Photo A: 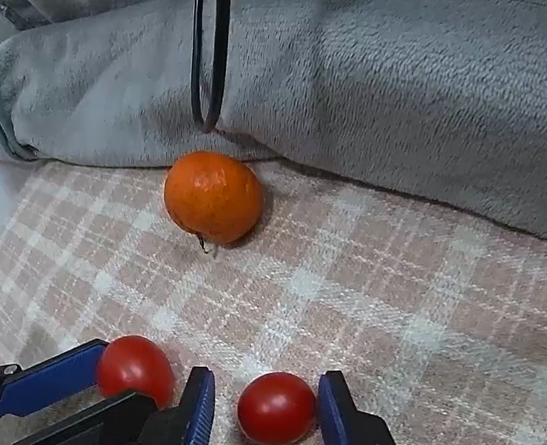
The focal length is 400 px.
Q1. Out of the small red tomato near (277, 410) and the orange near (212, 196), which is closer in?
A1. Pretty sure it's the small red tomato.

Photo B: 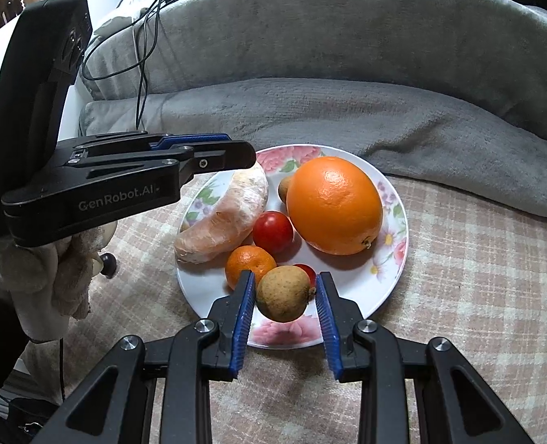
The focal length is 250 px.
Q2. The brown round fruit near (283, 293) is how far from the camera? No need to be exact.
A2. Close to 11 centimetres.

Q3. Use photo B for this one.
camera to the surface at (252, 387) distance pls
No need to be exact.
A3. Somewhere near 15 centimetres.

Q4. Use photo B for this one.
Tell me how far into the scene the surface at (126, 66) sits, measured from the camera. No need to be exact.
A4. Somewhere near 31 centimetres.

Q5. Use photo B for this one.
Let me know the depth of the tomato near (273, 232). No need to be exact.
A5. The tomato near (273, 232) sits about 18 centimetres away.

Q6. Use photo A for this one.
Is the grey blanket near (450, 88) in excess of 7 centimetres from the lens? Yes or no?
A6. Yes.

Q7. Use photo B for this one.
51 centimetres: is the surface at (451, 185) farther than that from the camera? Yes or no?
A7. No.

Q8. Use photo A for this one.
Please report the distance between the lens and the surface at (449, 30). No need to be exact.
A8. Roughly 10 centimetres.

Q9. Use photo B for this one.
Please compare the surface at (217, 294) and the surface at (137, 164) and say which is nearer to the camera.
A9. The surface at (137, 164) is closest.

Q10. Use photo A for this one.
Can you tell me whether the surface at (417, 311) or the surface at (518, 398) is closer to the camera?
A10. Looks like the surface at (518, 398).

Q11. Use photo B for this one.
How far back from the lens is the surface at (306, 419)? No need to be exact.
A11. About 13 centimetres.

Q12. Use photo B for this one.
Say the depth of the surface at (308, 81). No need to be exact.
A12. It's about 23 centimetres away.

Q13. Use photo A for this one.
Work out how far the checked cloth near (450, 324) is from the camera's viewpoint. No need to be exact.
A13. The depth is 12 centimetres.

